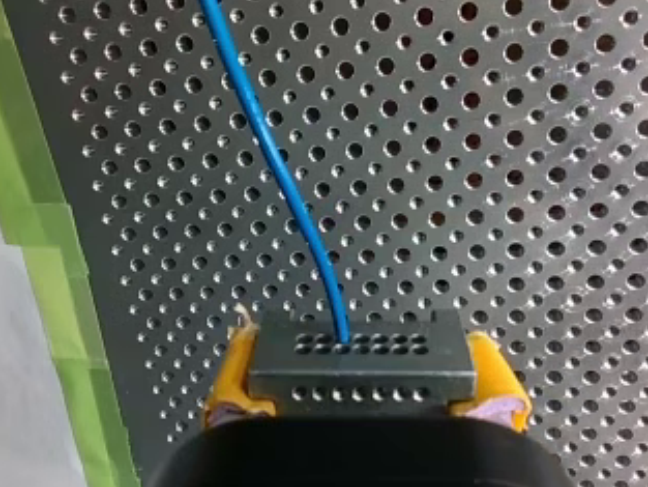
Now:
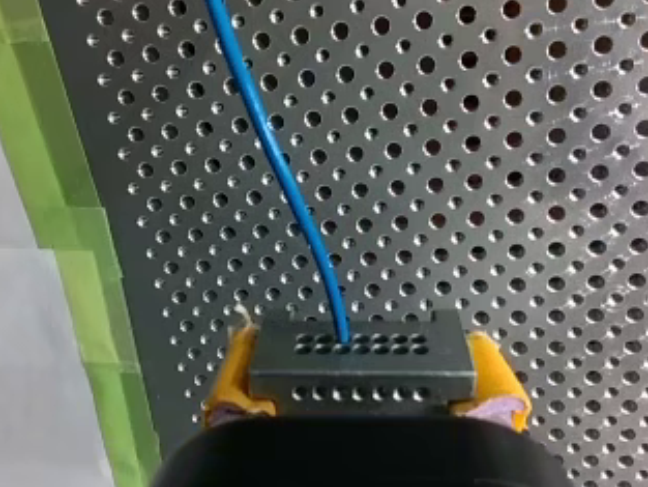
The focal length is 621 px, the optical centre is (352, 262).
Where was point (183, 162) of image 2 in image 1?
[146, 160]
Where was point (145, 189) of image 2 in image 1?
[110, 187]
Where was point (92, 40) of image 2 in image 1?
[54, 38]
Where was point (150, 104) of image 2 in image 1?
[112, 102]
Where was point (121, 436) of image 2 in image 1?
[90, 431]
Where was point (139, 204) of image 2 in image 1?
[105, 201]
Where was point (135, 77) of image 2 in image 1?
[98, 75]
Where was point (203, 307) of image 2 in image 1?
[170, 304]
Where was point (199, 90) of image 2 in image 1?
[162, 88]
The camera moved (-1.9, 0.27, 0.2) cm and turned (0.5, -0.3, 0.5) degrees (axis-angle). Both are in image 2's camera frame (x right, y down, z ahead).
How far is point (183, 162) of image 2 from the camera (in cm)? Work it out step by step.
Same point in image 1: (146, 160)
Lens distortion: small
Corrected for the turn = (146, 160) rotated by (-0.5, 0.3, -0.5) degrees = (149, 168)
Parallax in x = 149 − 183 = -34 px
Pixels from centre = 149 − 352 = -203 px
Depth = (focal length × move right − pixels from centre × move ahead) ÷ parallax = (621 × (-1.9) − (-203) × 0.2) ÷ (-34) = (-1179.9 − (-40.6)) ÷ (-34) = -1139.3 ÷ (-34) = 33.5 cm
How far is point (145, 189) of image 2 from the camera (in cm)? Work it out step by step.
Same point in image 1: (110, 187)
Lens distortion: small
Corrected for the turn = (110, 187) rotated by (-0.5, 0.3, -0.5) degrees = (113, 195)
Parallax in x = 113 − 145 = -32 px
Pixels from centre = 113 − 352 = -239 px
Depth = (focal length × move right − pixels from centre × move ahead) ÷ parallax = (621 × (-1.9) − (-239) × 0.2) ÷ (-32) = (-1179.9 − (-47.8)) ÷ (-32) = -1132.1 ÷ (-32) = 35.4 cm
